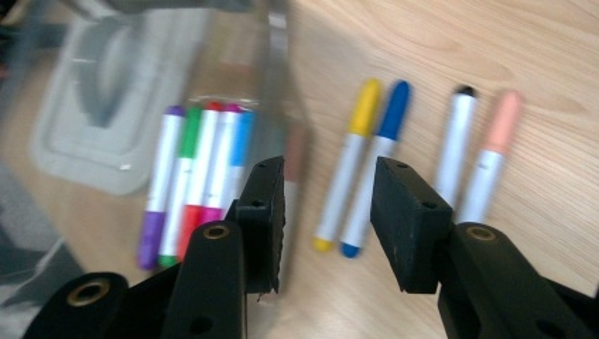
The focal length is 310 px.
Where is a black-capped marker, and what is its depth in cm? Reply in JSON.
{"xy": [457, 141], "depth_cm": 21.0}
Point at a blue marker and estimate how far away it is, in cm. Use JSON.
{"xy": [382, 141], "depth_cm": 22.2}
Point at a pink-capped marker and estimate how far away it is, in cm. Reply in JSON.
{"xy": [496, 149], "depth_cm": 20.5}
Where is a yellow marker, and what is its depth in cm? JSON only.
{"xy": [349, 170], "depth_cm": 22.6}
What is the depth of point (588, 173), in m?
0.198
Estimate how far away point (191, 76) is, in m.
0.294
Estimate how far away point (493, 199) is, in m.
0.209
